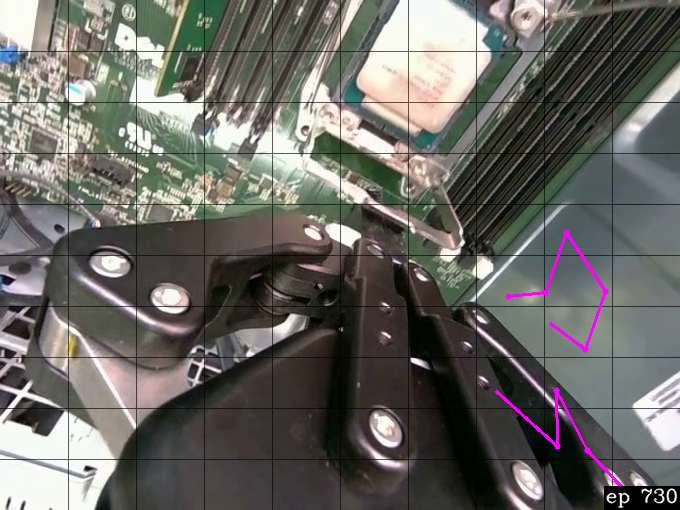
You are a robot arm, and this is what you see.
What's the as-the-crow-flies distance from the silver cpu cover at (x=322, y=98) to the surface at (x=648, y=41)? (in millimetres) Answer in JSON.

{"value_mm": 132}

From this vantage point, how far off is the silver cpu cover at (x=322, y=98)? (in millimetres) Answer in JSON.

{"value_mm": 177}

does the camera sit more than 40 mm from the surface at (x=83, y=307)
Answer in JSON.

{"value": true}

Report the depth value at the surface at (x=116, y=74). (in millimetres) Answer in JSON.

{"value_mm": 176}

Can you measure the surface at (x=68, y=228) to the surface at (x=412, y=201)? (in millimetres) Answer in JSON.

{"value_mm": 187}

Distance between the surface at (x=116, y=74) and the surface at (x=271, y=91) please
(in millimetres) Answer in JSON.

{"value_mm": 66}

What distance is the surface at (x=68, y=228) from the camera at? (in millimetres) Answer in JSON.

{"value_mm": 230}

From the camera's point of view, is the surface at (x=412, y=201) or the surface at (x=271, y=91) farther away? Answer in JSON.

{"value": "surface at (x=412, y=201)"}

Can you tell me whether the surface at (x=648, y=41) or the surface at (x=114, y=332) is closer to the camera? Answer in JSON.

{"value": "surface at (x=114, y=332)"}

